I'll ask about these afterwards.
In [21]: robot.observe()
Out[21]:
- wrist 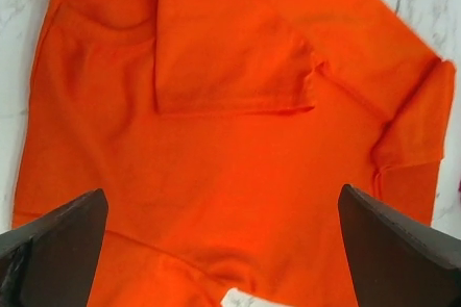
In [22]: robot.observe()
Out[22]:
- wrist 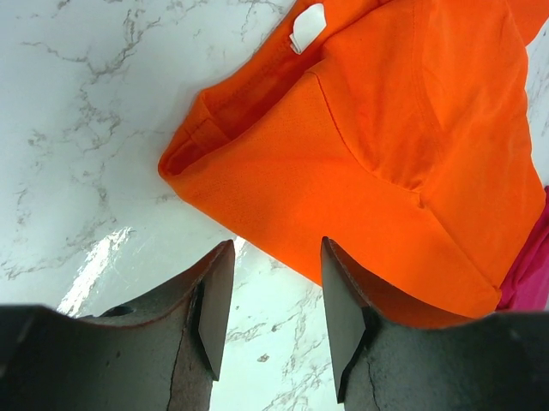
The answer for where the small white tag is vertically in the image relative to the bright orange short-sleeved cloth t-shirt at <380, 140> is up.
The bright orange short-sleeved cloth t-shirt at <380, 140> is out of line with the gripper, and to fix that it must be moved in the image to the left.
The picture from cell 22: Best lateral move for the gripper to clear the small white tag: left.
